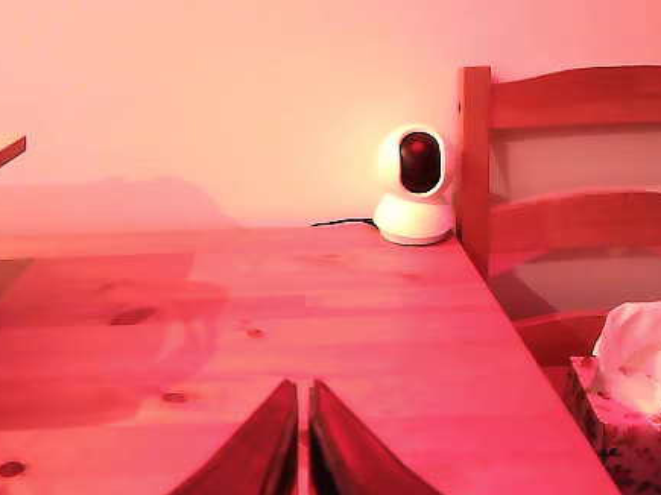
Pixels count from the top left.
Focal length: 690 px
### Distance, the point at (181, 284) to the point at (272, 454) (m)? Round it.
Around 0.58 metres.

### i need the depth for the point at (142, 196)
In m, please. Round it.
I'd say 0.80 metres.

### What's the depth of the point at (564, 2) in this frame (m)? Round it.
Depth: 0.78 metres.

